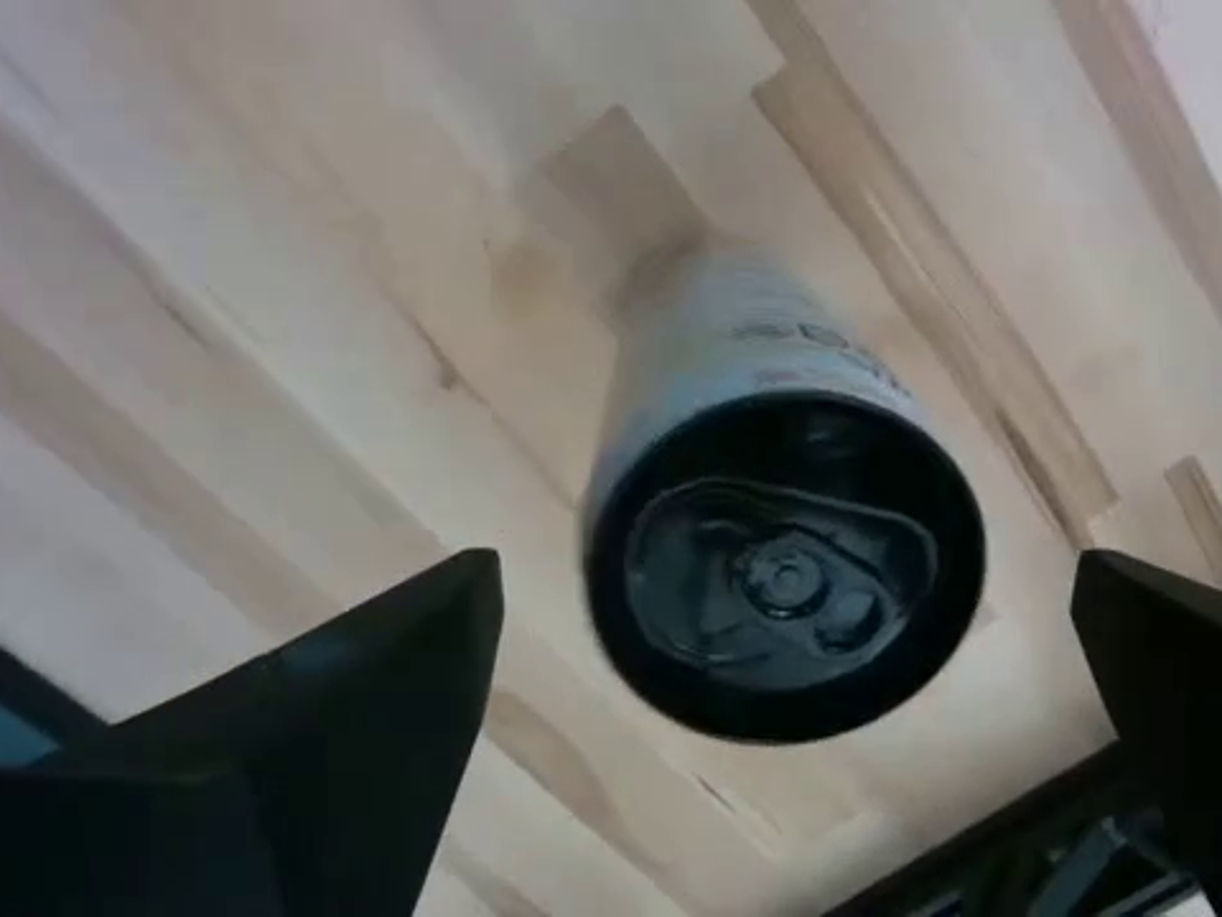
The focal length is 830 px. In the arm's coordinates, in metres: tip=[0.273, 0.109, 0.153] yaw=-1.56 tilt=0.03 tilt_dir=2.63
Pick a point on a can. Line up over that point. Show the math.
Can: at (782, 526)
Going straight down, the gripper lands at: (809, 579)
Gap right in the picture: about -0.004 m
Gap up in the picture: about 0.008 m
Picture right, in the arm's axes = (cos(yaw), sin(yaw)) = (cos(-1.56), sin(-1.56)) = (0.011, -1.000)
Picture up, in the arm's axes = (-sin(yaw), cos(yaw)) = (1.000, 0.011)
Move = gap right * picture right + gap up * picture up = -0.004 * (0.011, -1.000) + 0.008 * (1.000, 0.011) = (0.008, 0.004) m
New position = tip + move = (0.273, 0.109) + (0.008, 0.004) = (0.281, 0.113) m
Length of the move = sqrt(0.008^2 + 0.004^2) = 0.009 m
Lined up to begin with (within 0.02 m)? 0.009 < 0.02, so yes
